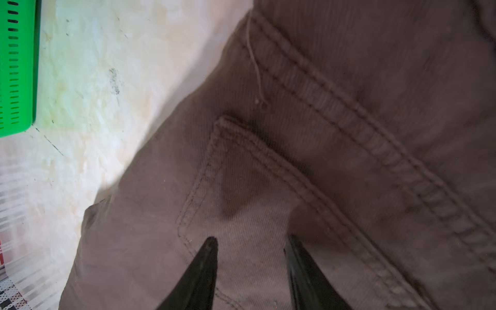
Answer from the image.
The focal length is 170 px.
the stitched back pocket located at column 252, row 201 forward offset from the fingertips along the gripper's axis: 1.0 in
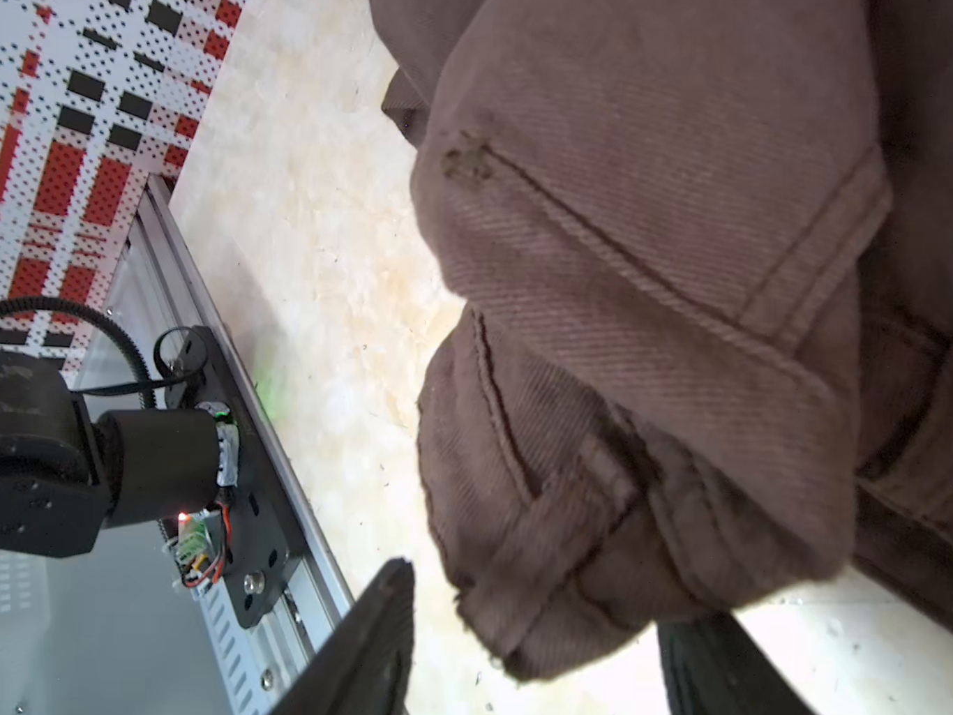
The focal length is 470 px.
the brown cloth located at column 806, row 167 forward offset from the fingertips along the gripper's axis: 0.7 in
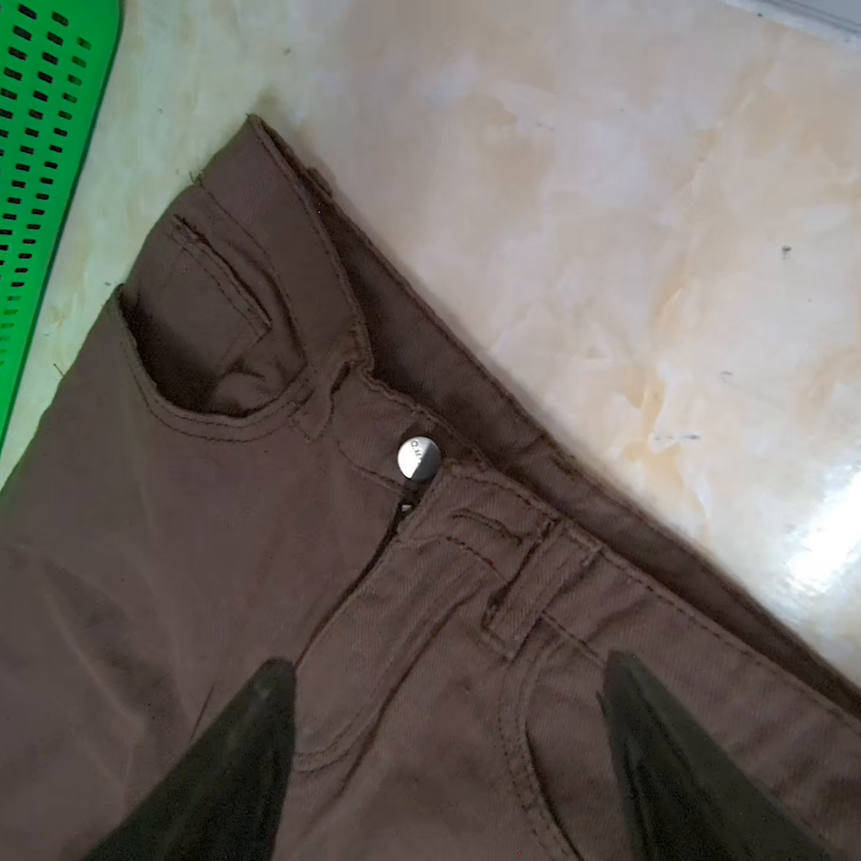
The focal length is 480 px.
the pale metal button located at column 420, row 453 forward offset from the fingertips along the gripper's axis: 3.7 in
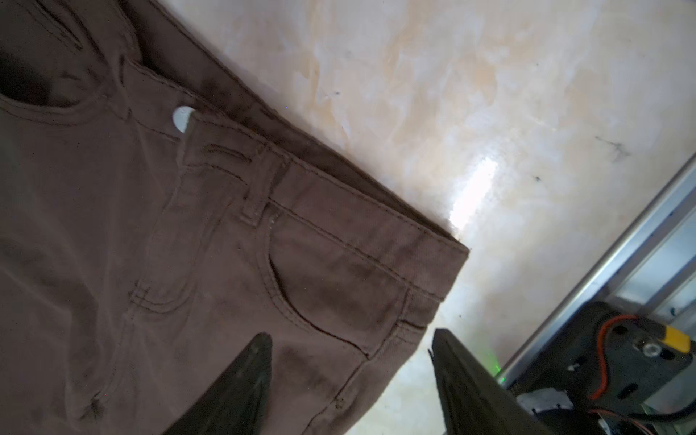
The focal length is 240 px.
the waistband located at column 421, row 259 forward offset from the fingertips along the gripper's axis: 2.8 in
